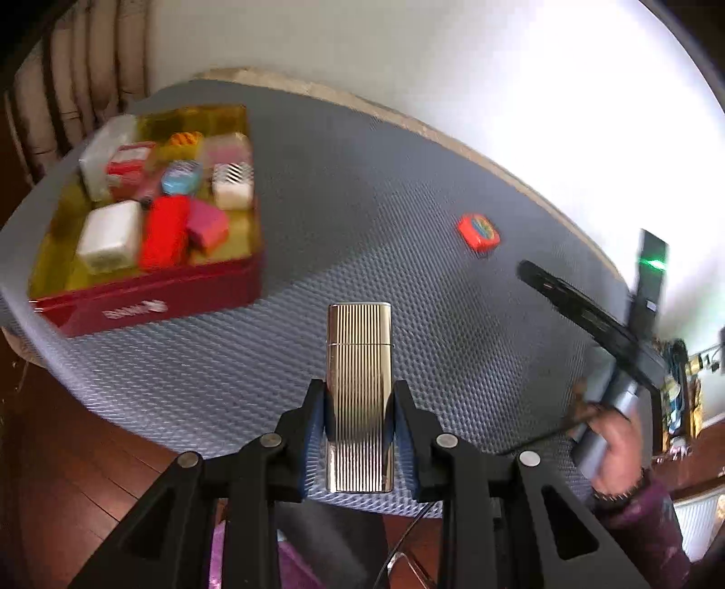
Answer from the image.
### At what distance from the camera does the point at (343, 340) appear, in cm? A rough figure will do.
about 11 cm

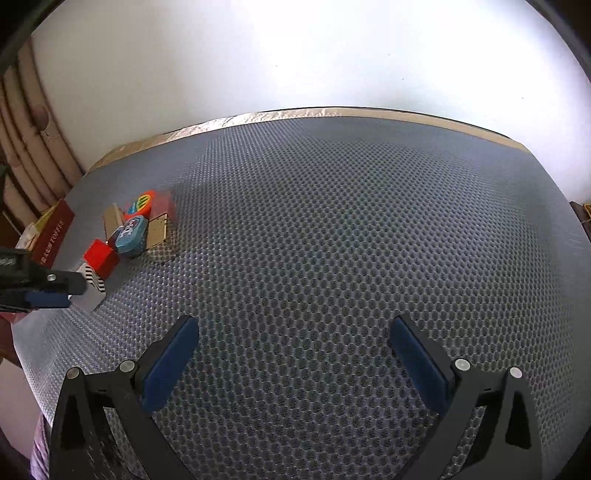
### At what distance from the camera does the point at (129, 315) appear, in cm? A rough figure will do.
about 14 cm

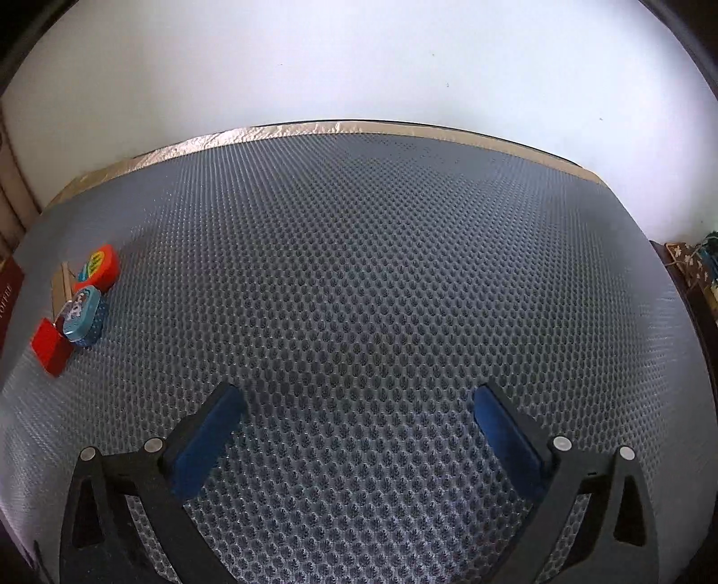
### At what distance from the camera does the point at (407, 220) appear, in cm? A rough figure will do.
about 18 cm

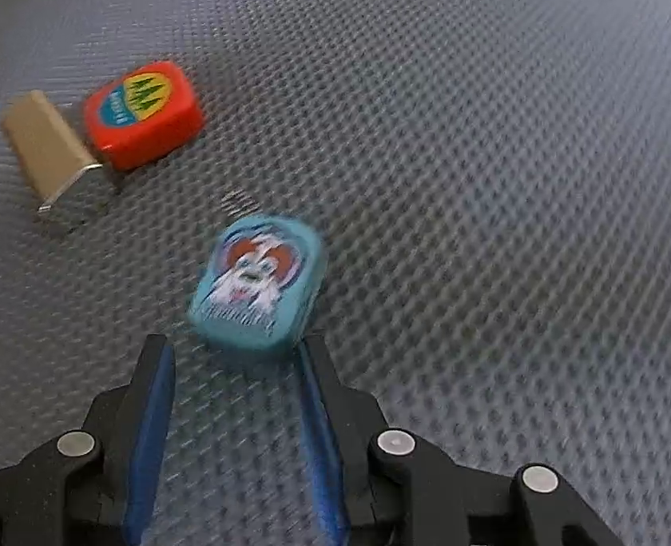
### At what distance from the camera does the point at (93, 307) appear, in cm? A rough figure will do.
about 14 cm

